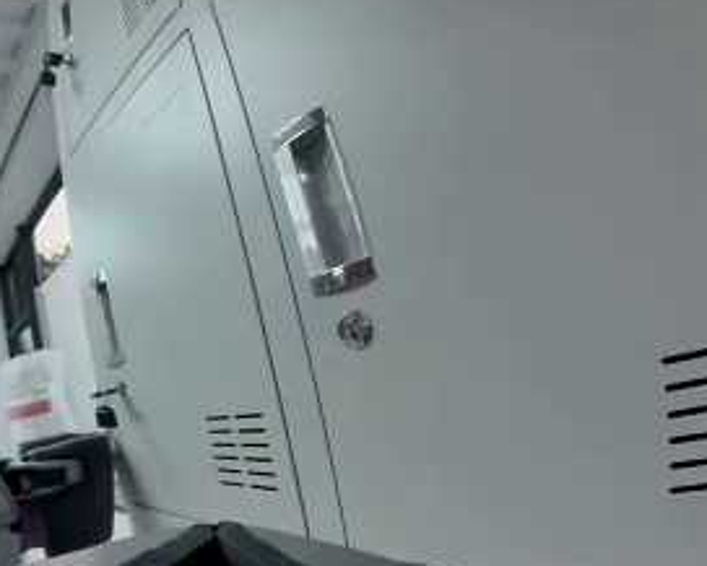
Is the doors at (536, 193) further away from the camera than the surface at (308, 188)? No.
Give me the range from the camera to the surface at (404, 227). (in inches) Close to 8.3 in.
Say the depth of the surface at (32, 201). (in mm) Close to 2254 mm.
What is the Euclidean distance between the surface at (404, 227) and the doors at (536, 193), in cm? ~6.5 cm
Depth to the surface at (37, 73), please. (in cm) Roughly 143.8 cm.
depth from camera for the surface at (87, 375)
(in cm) I'd say 197.7 cm.
